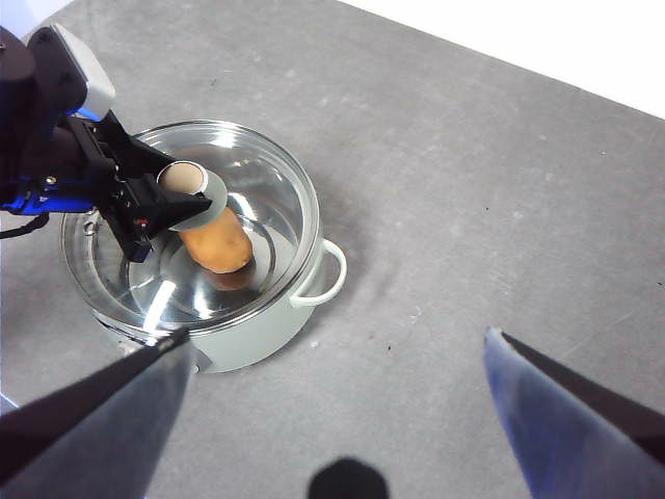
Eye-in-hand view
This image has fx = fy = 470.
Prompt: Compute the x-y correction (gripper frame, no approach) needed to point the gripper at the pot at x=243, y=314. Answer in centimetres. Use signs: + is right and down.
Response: (-8.4, 13.0)

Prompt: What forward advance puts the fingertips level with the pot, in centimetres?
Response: 24.6

